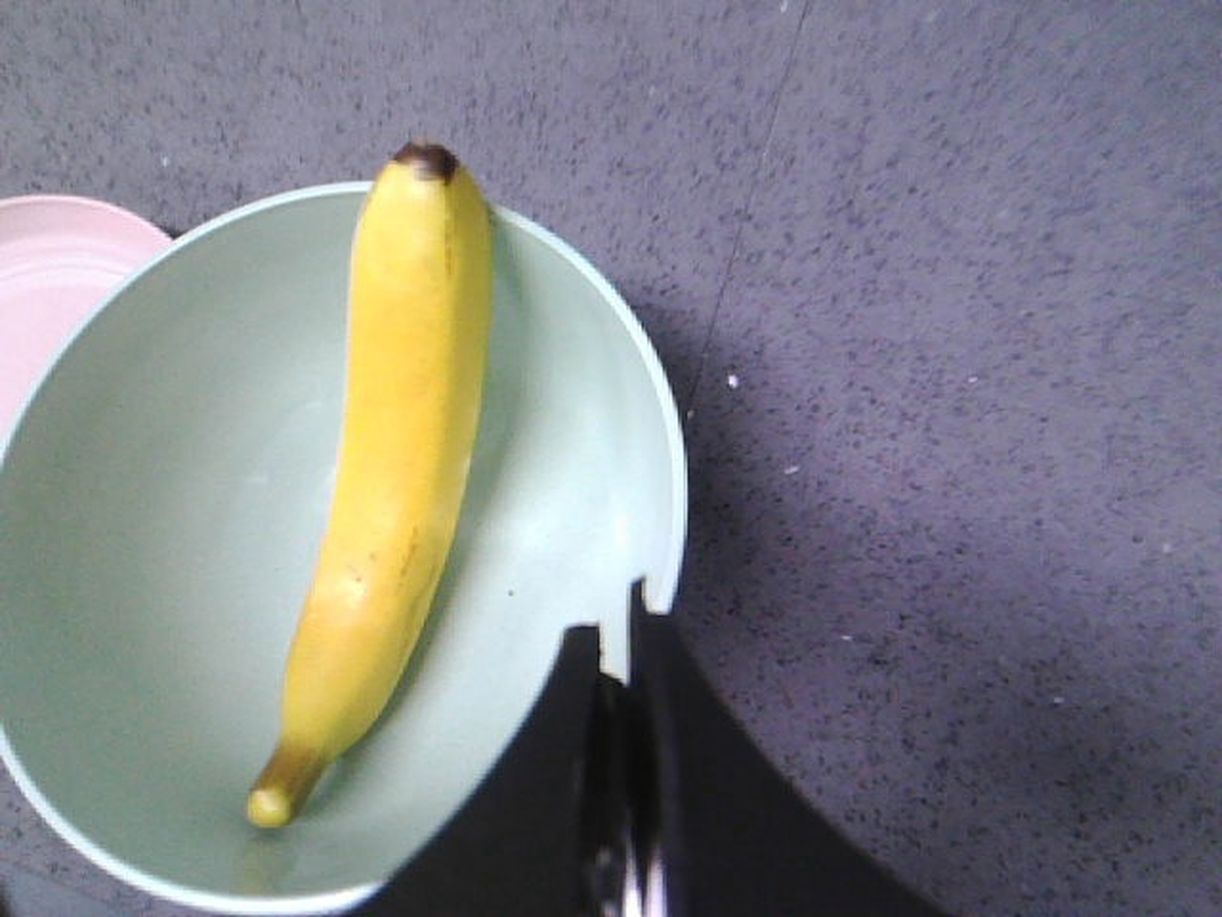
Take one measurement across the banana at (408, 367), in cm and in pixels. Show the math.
Actual size ≈ 17.6 cm
Edge pixels: (335, 756), (449, 154)
Size in the image = √((449 - 335)² + (756 - 154)²) = 613 px
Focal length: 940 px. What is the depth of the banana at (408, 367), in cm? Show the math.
Depth = focal length × actual size / size in the image = 940 × 17.6 / 613 = 27.0 cm
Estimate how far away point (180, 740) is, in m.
0.27
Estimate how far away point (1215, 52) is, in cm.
36.4
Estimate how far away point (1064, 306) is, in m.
0.34
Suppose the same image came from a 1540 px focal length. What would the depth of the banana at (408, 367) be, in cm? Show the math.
Depth = focal length × actual size / size in the image = 1540 × 17.6 / 613 = 44.2 cm
